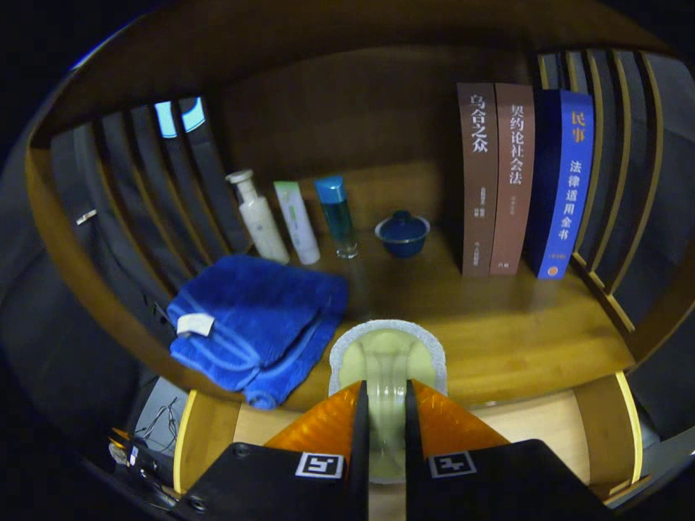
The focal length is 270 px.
Question: Give the depth of the spot at (221, 256) relative to the camera.
Answer: About 41.4 cm.

Question: Which is nearer in depth, the spot at (473, 138) or the spot at (517, 302)?
Answer: The spot at (473, 138).

Question: How far into the scene is the desk at (517, 327), counting from the camera?
Answer: About 24.0 cm.

Question: depth of the spot at (595, 247)
Answer: About 22.8 cm.

Question: the spot at (530, 254) vs the spot at (332, 158), which is further away
Answer: The spot at (332, 158).

